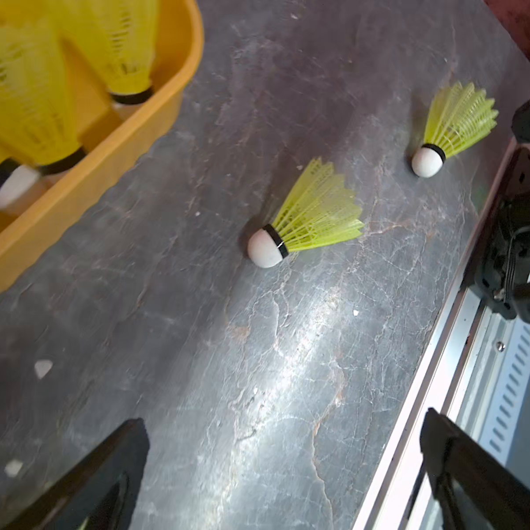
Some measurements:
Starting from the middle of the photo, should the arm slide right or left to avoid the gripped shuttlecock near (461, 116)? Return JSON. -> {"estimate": "left"}
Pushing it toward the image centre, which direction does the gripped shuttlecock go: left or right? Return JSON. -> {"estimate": "left"}
